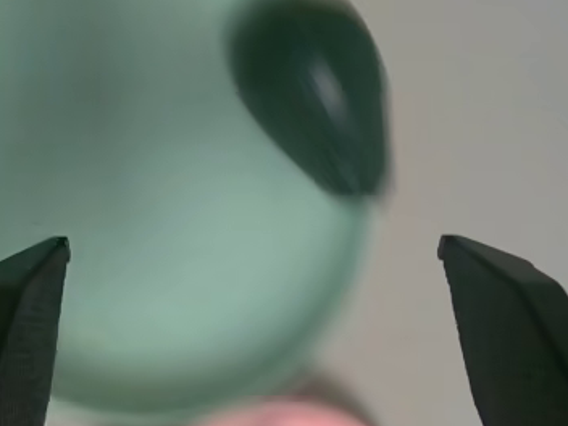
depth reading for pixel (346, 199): 29 centimetres
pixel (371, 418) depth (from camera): 31 centimetres
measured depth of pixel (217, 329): 25 centimetres
